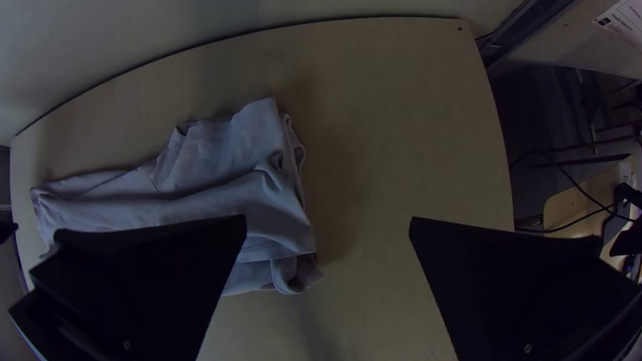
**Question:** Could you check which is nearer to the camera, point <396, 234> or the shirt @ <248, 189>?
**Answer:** shirt @ <248, 189>

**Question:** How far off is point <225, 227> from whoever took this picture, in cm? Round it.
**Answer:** 9

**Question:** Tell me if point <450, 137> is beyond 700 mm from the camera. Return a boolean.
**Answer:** False

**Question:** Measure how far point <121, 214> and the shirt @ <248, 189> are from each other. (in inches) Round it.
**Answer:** 8

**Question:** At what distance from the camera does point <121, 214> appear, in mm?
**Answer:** 277

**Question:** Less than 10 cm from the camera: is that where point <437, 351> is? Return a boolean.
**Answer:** False

